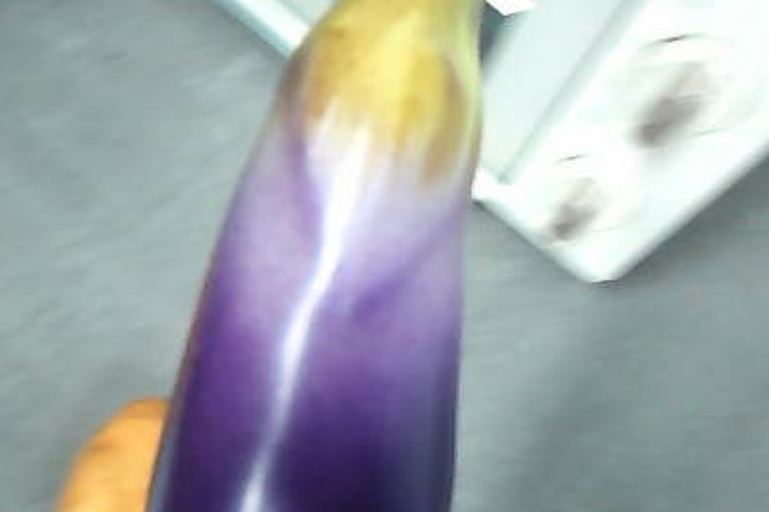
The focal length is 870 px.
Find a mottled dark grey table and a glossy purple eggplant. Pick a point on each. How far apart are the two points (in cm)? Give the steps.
Mottled dark grey table: at (731, 487), depth ≈ 41.4 cm
Glossy purple eggplant: at (315, 429), depth ≈ 8.2 cm
Gap across the image ≈ 21.5 cm
Depth gap = 41.4 - 8.2 = 33.2 cm
Distance = √(gap across the image² + depth gap²) = √(21.5² + 33.2²) = 39.6 cm
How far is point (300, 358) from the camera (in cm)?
8.3
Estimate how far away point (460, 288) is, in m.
0.093
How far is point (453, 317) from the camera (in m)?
0.090
